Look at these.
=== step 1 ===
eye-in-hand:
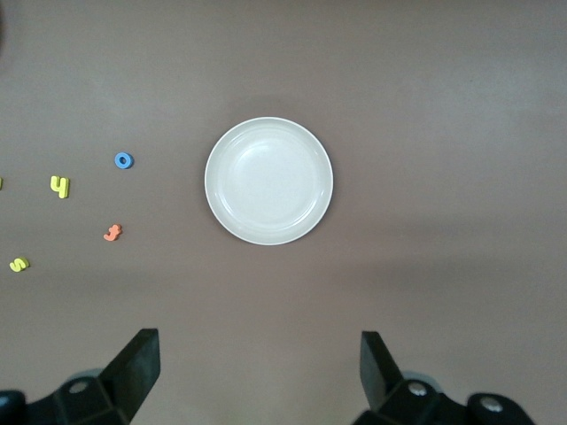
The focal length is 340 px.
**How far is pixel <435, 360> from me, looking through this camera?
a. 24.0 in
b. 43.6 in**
a

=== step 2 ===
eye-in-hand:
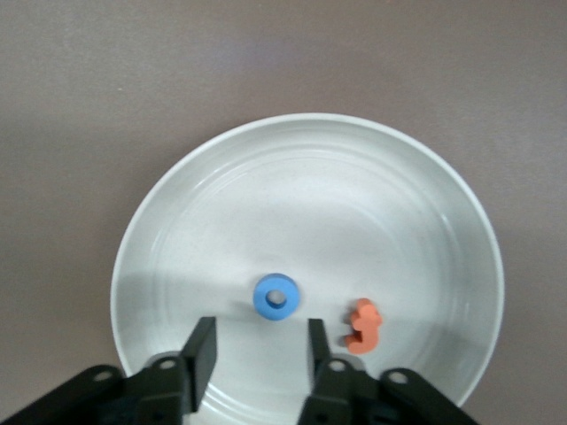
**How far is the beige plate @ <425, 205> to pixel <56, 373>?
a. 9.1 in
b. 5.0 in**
a

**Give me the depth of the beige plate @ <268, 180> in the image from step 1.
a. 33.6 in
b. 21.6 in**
b

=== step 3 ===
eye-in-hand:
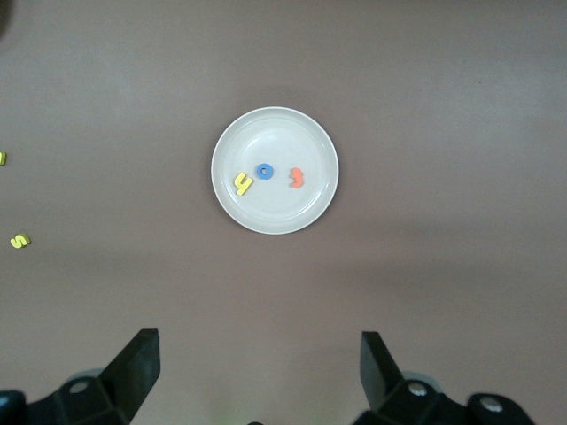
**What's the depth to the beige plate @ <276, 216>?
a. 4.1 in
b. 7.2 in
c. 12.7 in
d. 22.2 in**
d

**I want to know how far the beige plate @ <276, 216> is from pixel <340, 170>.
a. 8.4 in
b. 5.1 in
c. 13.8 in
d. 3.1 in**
b

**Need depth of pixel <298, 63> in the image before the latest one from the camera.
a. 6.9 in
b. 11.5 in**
a

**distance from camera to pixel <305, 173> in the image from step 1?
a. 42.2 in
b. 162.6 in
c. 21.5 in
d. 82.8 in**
c

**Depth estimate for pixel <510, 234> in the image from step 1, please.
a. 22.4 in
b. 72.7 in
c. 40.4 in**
a

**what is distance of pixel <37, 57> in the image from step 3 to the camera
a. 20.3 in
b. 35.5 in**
a

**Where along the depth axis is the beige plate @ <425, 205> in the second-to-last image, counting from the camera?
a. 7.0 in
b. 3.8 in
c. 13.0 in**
a

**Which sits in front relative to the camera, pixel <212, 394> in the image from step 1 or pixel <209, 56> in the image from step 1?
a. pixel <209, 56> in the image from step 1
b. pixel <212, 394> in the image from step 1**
a

